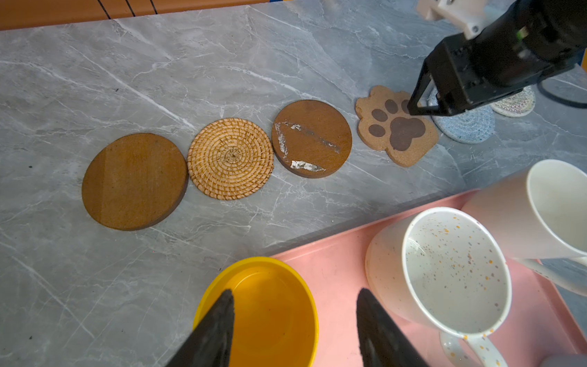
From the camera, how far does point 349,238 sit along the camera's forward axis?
27.8cm

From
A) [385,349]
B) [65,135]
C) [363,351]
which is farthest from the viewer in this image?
[65,135]

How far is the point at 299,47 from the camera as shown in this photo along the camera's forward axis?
1.232 ft

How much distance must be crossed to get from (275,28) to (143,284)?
1.280 feet

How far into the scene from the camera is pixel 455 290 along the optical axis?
22.9 cm

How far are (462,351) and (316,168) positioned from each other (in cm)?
21.4

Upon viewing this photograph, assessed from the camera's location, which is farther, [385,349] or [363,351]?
[363,351]

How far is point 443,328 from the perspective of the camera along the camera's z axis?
0.558ft

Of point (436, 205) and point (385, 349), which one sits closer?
point (385, 349)

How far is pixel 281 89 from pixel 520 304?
391 millimetres

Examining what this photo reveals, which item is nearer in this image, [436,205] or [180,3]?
[436,205]

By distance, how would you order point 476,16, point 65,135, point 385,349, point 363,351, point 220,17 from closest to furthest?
point 385,349
point 363,351
point 476,16
point 65,135
point 220,17

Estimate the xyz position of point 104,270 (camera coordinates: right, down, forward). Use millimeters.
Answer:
(-195, 83, 249)

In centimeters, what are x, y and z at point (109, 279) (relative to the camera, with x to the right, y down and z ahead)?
(-18.8, 9.1, 24.6)

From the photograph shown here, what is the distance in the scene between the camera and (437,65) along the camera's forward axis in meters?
0.229

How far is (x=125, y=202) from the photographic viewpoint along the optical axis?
261 mm

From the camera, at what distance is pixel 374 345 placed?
3.15 inches

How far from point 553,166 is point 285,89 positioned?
0.313m

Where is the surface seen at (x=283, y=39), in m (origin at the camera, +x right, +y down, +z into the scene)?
(-0.017, -0.224, 0.377)

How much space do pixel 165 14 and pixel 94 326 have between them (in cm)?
41.2

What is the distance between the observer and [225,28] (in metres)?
0.372

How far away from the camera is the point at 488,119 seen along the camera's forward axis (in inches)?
13.89
